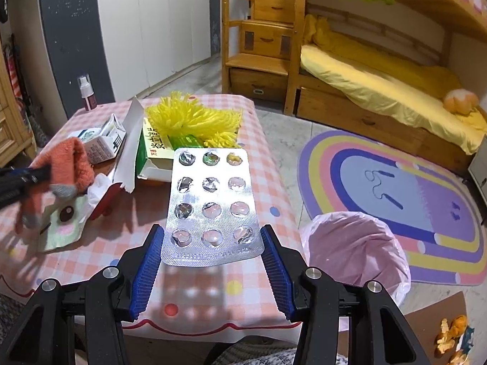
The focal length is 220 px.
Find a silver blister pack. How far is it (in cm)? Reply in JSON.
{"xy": [211, 227], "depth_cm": 12.8}
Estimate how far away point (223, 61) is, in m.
1.26
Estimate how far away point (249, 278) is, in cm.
18.3
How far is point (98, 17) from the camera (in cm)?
89.7
